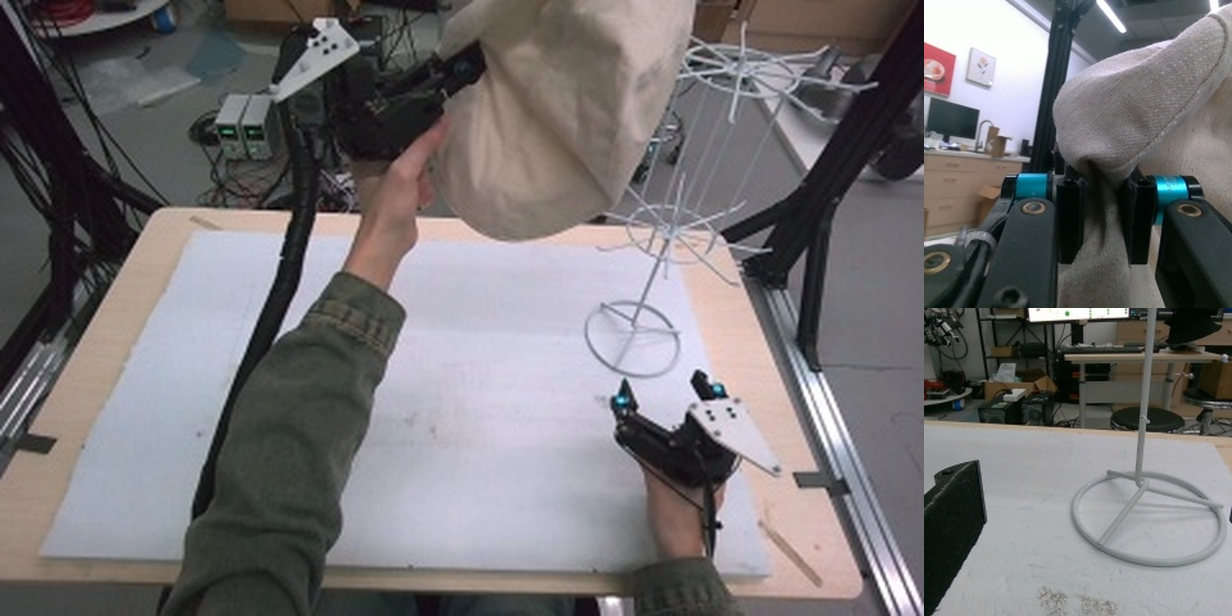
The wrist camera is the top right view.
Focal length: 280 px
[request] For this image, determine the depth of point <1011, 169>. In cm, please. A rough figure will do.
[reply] 358
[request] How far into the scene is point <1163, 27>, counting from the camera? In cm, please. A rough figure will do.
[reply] 515
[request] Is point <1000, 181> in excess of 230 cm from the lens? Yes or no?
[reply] Yes
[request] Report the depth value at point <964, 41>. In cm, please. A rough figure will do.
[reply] 340
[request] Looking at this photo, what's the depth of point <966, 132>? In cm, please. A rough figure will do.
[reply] 337
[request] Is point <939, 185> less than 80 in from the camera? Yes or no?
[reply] No
